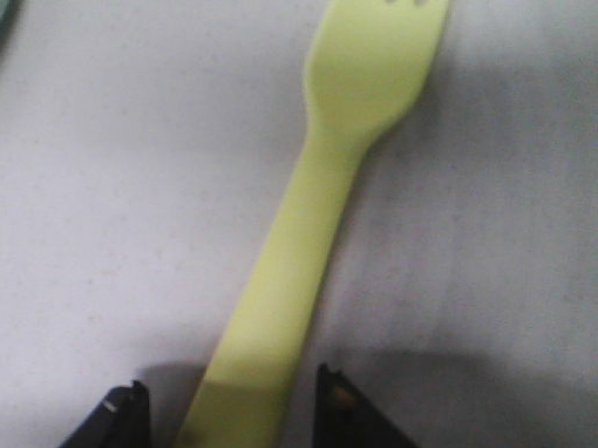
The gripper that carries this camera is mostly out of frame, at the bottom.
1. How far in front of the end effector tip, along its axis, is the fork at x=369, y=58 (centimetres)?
Approx. 3.4 cm
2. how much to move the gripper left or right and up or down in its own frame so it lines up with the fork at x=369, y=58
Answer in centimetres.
2.9 cm right, then 6.9 cm up
